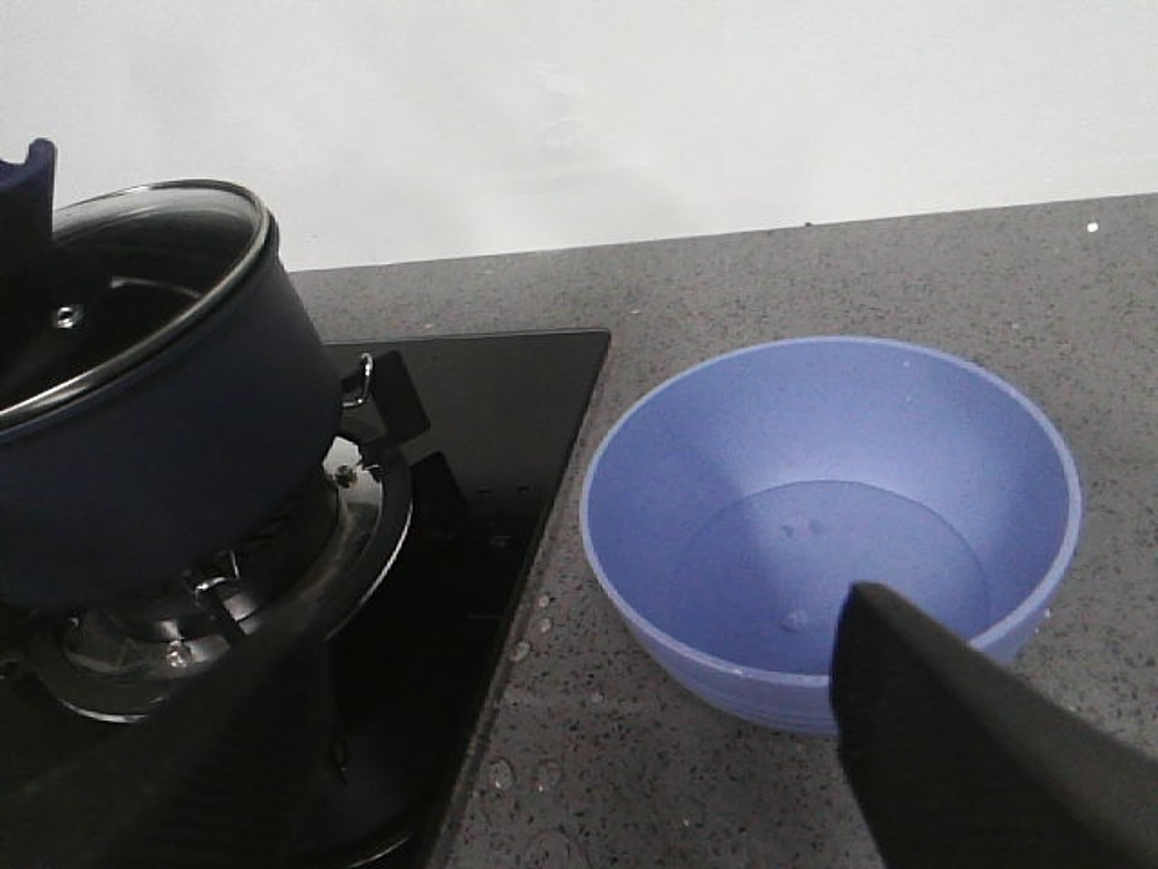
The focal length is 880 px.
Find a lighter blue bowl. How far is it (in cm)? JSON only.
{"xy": [789, 471], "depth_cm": 34.9}
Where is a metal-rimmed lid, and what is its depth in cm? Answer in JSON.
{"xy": [138, 261], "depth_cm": 34.3}
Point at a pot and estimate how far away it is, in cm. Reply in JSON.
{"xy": [170, 388], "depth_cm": 29.0}
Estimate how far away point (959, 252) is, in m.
0.49
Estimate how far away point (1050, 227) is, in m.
0.49
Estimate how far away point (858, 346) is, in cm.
32.7
